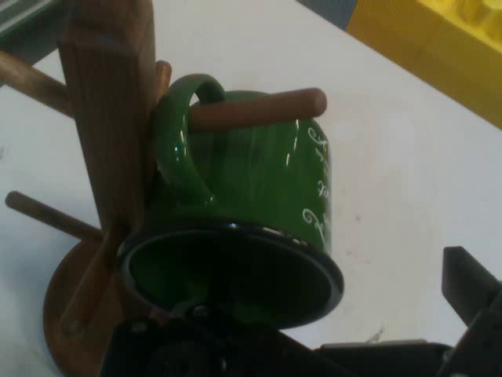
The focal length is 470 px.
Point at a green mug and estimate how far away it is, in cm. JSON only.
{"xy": [236, 236], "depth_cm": 15.8}
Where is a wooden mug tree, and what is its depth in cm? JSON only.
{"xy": [115, 80], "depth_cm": 13.1}
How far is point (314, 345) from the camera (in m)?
0.393
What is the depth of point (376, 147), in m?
0.498
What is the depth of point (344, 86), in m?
0.533
